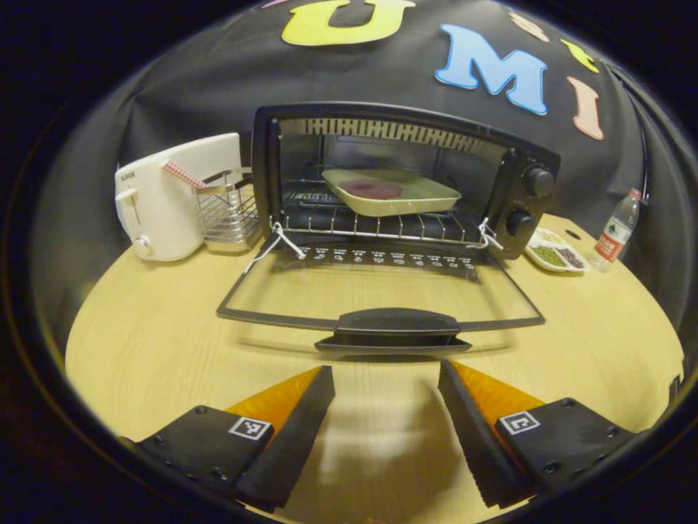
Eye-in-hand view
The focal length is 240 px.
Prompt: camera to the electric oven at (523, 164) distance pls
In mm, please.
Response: I'd say 185 mm.

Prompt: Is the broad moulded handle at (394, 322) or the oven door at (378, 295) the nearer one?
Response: The broad moulded handle, it seems.

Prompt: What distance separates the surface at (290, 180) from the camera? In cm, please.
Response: Close to 29.1 cm.

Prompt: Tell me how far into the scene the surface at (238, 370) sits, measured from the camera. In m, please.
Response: Roughly 0.159 m from the viewpoint.

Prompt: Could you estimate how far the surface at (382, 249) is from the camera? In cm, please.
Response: The surface at (382, 249) sits about 28.2 cm away.

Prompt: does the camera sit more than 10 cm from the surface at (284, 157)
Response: yes

